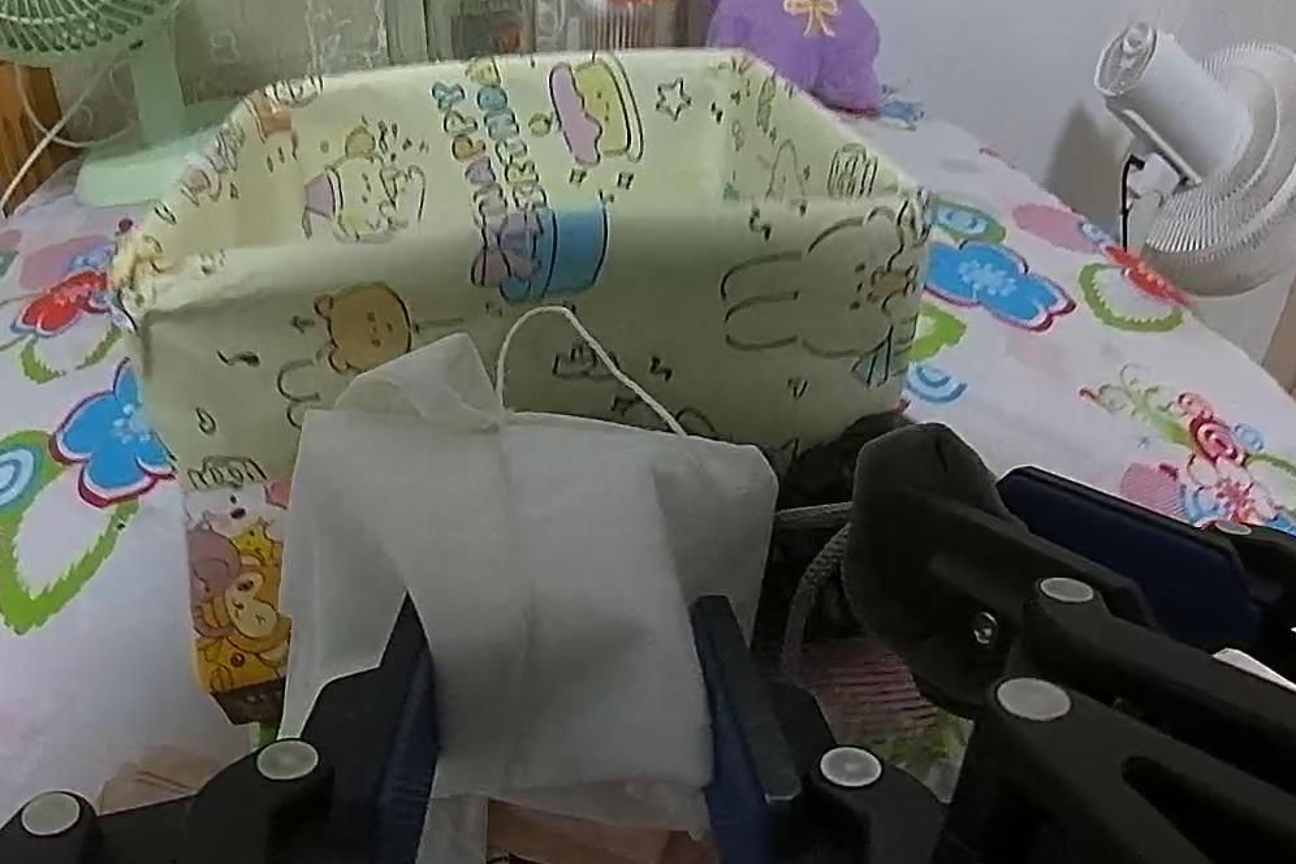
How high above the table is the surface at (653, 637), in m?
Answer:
It's 0.080 m up.
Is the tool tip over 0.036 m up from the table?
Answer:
Yes
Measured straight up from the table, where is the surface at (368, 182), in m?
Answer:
Its height is 0.058 m.
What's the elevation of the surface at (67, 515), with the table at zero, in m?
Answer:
It's 0.000 m up.
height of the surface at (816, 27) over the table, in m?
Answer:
Its height is 0.061 m.
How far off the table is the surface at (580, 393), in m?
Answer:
It's 0.054 m up.
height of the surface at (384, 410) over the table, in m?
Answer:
Its height is 0.091 m.
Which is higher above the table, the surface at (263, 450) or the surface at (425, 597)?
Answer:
The surface at (425, 597) is higher.
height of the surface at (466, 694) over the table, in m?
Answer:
Its height is 0.077 m.
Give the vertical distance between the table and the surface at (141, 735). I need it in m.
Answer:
It's 0.000 m up.
